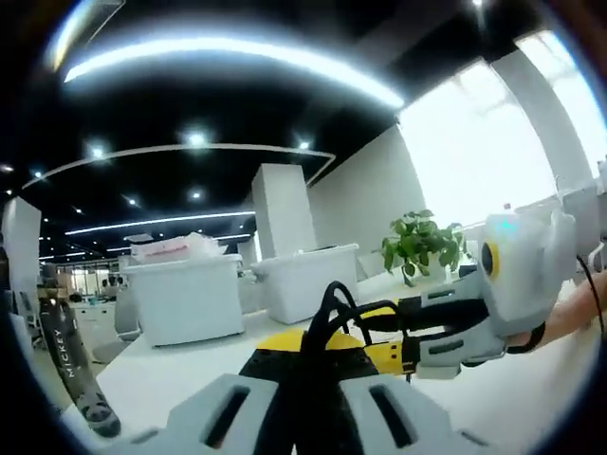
I'm wondering how far point [177, 215] is from point [247, 187]. Give it in mm. Tell me briefly. Answer: roughly 2073 mm
I'm wondering how far point [448, 103] is from point [370, 380]. Give it in mm. Tell me briefly. Answer: roughly 2960 mm
I'm wondering how far point [268, 265] is from point [183, 365]. Give it in mm. Tell me briefly. Answer: roughly 428 mm
